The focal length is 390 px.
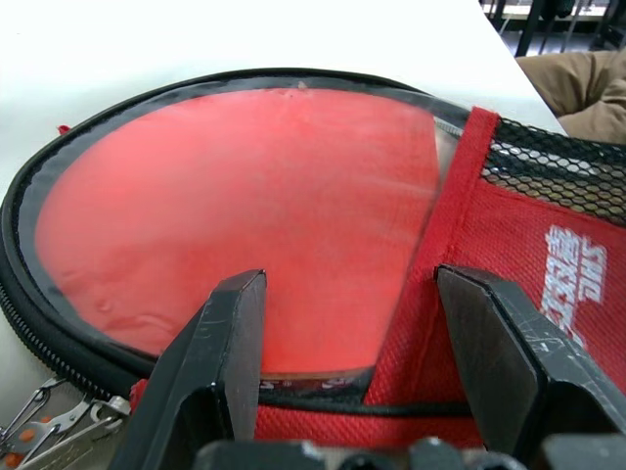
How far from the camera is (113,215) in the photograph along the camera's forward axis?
131mm

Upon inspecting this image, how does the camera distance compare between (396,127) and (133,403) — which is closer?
(133,403)

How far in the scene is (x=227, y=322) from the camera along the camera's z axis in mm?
73

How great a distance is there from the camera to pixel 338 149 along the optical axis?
15.4 cm

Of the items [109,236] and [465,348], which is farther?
[109,236]

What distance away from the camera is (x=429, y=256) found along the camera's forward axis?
11.5 centimetres

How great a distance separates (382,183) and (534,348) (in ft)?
0.280

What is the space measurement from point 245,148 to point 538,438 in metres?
0.135

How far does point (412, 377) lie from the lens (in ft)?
0.291

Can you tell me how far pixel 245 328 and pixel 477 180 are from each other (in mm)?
90

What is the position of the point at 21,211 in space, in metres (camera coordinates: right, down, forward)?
(-0.102, -0.008, 0.132)

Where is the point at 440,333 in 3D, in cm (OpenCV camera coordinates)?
(3.3, 2.5, 9.8)

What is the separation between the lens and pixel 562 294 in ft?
0.324

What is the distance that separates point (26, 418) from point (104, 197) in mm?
76

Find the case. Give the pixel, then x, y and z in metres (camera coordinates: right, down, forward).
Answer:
(548, 283), at (0.062, 0.013, 0.101)

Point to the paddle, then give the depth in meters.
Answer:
(245,216), 0.133 meters

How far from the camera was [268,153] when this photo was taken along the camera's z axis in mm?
156

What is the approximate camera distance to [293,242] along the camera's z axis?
124mm

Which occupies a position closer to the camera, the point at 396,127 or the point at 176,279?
the point at 176,279

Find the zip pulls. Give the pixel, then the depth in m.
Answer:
(49, 431), 0.085 m
